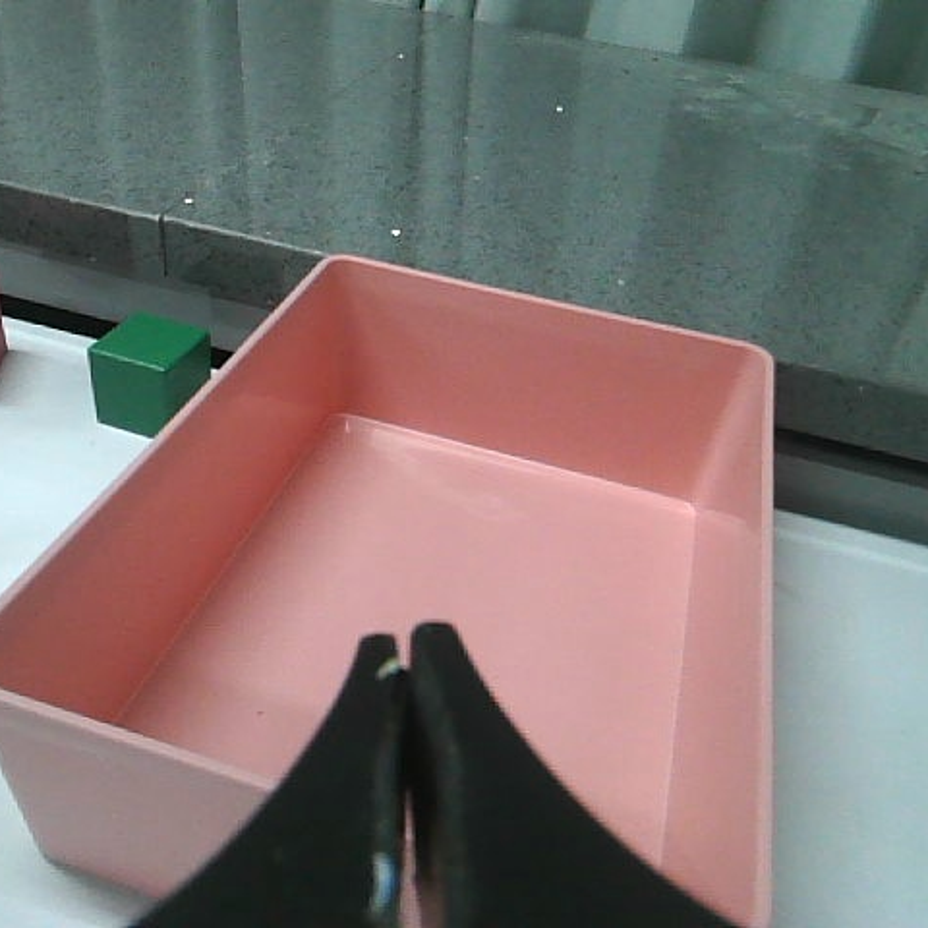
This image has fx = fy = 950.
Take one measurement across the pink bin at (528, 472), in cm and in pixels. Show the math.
Physical span ≈ 25.2 cm
Opposite edges: (35, 564), (768, 603)
Apparent span = √((768 - 35)² + (603 - 564)²) = 734 px
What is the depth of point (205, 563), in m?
0.431
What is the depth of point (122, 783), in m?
0.280
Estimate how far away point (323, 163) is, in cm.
65.0
